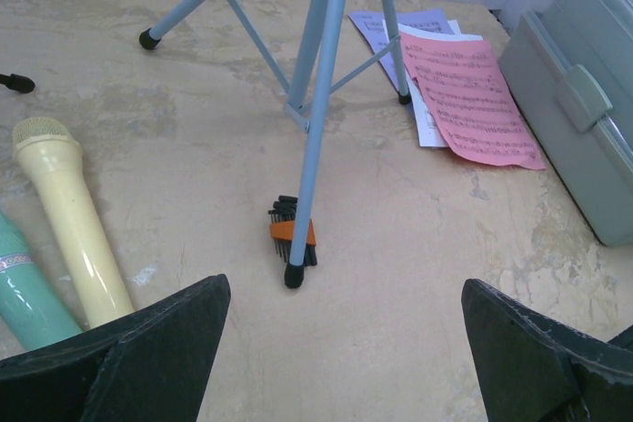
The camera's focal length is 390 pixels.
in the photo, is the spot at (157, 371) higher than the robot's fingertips No.
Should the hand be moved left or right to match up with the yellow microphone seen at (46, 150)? Pretty sure it's left.
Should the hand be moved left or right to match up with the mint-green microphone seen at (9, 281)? Pretty sure it's left.
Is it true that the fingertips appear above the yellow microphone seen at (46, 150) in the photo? No.
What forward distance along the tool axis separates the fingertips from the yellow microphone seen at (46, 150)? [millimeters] Around 188 millimeters to go.
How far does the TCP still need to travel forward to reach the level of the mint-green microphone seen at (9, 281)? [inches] 3.0 inches in the pointing direction.
